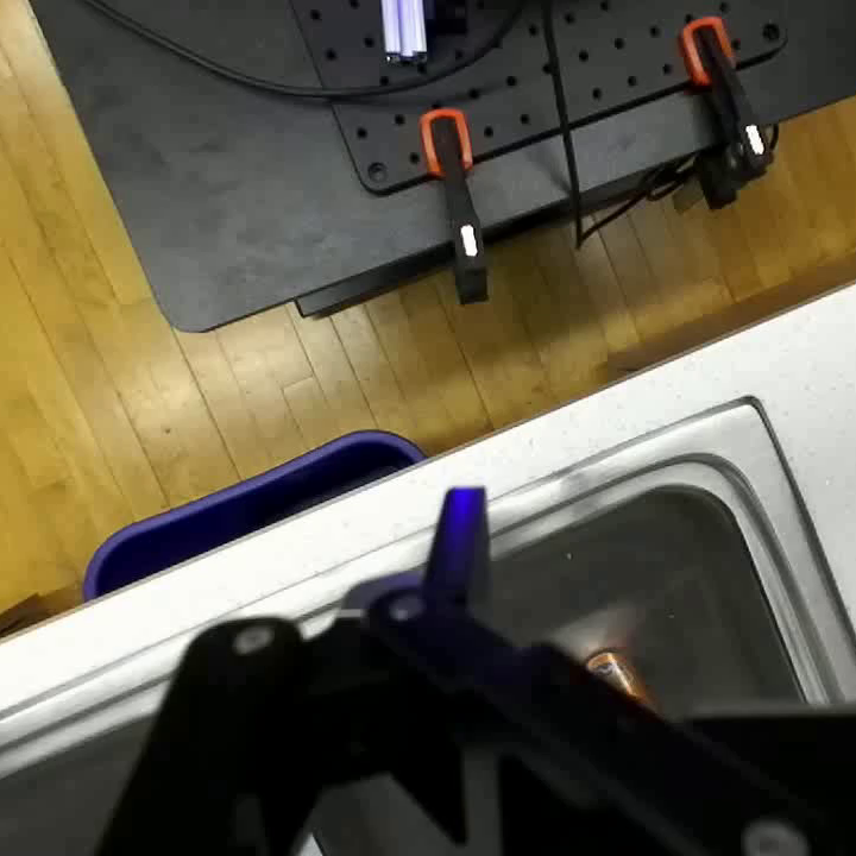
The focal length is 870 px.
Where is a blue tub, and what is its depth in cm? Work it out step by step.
Position in the image: (253, 505)
Endpoints: (86, 572), (406, 439)
Apparent size = √((406 - 86)² + (572 - 439)²) = 347 px
Real size ≈ 36.7 cm
Distance from the camera = focal length · real size / apparent size = 870 · 36.7 / 347 = 92.0 cm
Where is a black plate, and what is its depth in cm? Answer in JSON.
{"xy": [610, 67], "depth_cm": 57.6}
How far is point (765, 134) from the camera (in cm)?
59.5
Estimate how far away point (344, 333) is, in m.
1.427
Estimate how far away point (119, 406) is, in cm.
138.5
